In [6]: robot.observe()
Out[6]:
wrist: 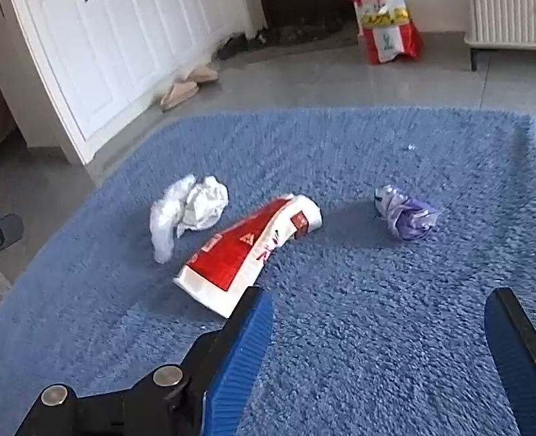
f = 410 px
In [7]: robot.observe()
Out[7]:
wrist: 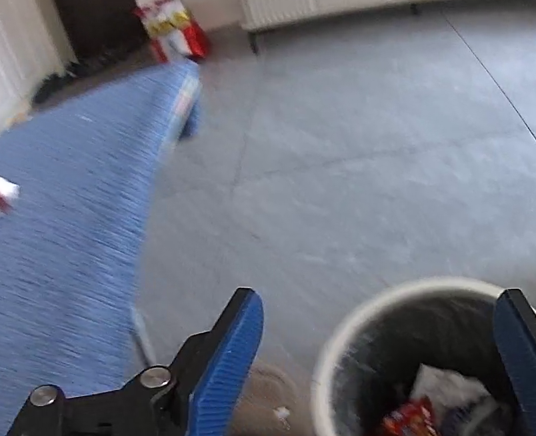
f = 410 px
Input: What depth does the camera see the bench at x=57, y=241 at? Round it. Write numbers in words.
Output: Thirty-two centimetres
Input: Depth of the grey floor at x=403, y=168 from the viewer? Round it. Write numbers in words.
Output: Ninety-two centimetres
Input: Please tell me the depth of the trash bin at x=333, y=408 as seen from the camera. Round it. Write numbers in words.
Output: Thirty-six centimetres
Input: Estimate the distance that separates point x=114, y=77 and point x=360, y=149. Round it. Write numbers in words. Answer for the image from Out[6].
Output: Two hundred four centimetres
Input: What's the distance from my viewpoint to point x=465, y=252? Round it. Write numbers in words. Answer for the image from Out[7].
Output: Seventy centimetres
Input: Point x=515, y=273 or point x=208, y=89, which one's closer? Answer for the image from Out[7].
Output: Point x=515, y=273
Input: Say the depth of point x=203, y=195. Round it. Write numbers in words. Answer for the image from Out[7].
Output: One hundred nine centimetres
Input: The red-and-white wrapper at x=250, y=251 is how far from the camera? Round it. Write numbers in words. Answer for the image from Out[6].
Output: Thirty-three centimetres
